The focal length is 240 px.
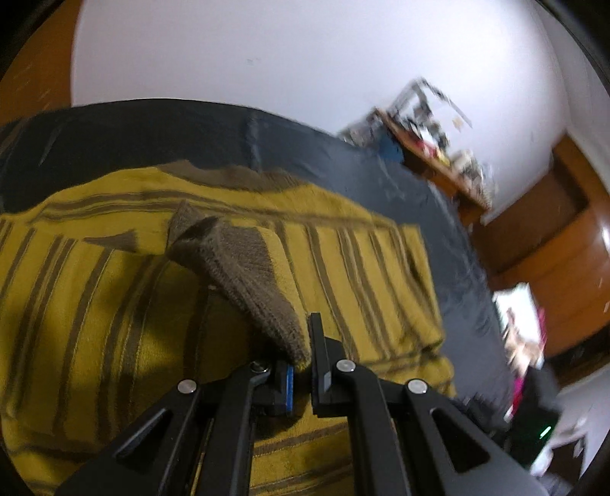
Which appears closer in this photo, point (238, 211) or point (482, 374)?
point (238, 211)

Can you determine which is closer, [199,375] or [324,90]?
[199,375]

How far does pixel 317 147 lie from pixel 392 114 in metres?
1.469

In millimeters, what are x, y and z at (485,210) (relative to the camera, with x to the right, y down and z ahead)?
(1875, -505, 1822)

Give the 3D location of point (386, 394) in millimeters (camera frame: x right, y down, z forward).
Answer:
(27, 45, 64)

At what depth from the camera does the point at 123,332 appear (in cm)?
12.1

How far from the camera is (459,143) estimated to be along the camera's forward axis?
1.682m

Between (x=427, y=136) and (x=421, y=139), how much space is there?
0.554 ft

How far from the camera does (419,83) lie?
1.141 metres

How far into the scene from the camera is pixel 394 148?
4.392 feet

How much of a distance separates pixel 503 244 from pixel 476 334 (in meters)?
3.874

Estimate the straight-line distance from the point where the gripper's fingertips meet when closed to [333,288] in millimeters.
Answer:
106

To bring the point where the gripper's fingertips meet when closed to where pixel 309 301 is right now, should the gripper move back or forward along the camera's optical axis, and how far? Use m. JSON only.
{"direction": "forward", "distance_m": 0.081}

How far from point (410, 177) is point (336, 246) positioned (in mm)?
407

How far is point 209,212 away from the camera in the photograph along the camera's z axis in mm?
211

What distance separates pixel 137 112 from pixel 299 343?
1.318ft

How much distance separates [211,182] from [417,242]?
1.016 ft

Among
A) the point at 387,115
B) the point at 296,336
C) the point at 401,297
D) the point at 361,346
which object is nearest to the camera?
the point at 296,336

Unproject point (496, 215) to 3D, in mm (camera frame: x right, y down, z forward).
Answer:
(3386, -763, 3014)

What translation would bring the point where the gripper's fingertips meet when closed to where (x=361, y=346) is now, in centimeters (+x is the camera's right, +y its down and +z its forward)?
(5.6, 5.0, 8.0)

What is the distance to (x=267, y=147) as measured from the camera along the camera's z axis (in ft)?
1.049

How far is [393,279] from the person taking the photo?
0.281 m

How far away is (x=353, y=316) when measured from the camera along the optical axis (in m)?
0.225

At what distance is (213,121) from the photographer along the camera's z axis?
0.299m

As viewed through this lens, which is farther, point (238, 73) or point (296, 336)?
point (238, 73)

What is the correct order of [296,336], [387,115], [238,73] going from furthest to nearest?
[387,115] → [238,73] → [296,336]

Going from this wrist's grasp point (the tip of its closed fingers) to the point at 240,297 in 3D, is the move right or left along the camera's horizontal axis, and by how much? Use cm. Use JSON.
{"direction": "left", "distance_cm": 2.4}
